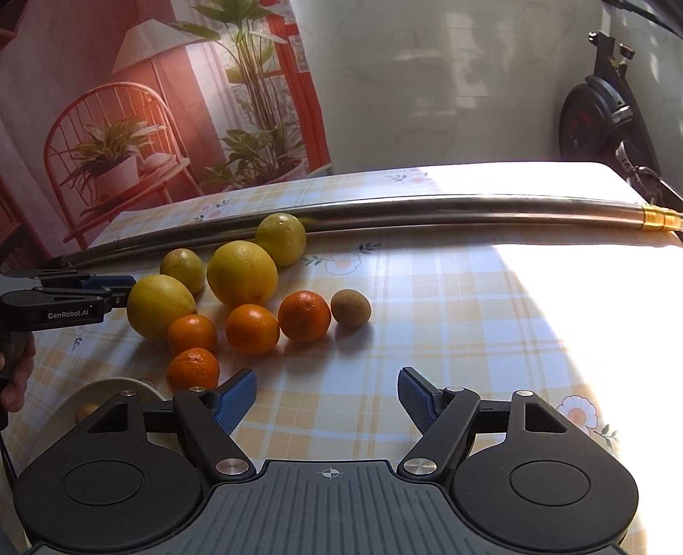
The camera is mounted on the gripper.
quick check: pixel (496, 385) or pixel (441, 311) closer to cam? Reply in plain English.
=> That would be pixel (496, 385).
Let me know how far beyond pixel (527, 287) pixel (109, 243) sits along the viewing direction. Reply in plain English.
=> My estimate is 6.9 inches.
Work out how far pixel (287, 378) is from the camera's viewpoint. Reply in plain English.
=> It's about 8.2 inches away.
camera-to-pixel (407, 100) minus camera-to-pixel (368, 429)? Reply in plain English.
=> 35.7 inches, approximately.
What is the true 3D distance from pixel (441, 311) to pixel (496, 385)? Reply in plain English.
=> Roughly 2.7 inches.
